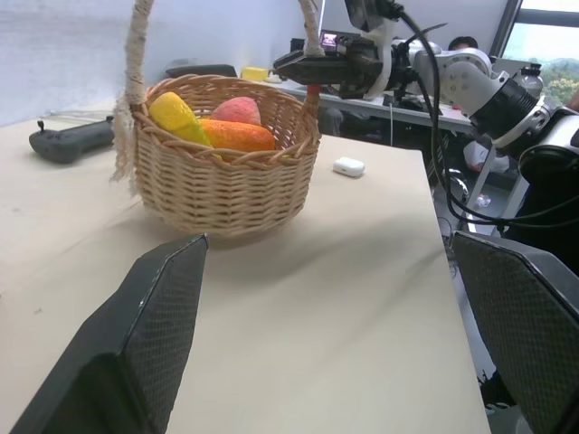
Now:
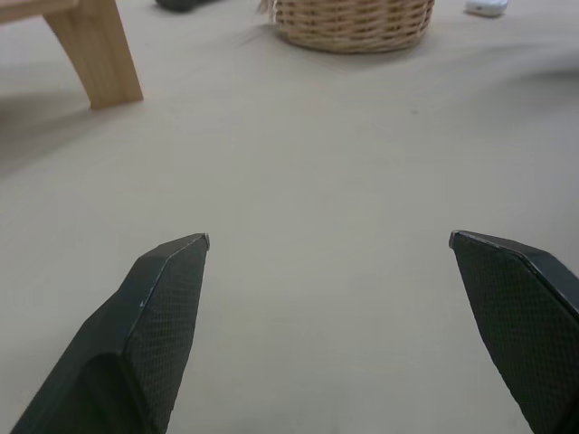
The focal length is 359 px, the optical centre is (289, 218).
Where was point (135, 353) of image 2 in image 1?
on the gripper
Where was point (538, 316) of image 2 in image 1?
on the gripper
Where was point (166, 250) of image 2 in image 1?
on the gripper
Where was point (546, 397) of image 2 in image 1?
on the gripper
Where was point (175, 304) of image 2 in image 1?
on the gripper
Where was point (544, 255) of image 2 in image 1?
on the gripper
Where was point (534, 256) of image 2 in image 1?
on the gripper
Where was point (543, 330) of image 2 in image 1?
on the gripper
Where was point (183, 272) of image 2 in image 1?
on the gripper
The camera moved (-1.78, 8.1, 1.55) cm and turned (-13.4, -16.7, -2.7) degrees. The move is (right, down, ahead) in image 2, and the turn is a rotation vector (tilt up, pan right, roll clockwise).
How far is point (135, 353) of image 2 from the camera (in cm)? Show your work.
Same point in image 1: it moves with the camera, so can't triangulate
Depth ≈ 5.8 cm
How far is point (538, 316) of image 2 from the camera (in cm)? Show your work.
Same point in image 1: it moves with the camera, so can't triangulate
Depth ≈ 6.6 cm
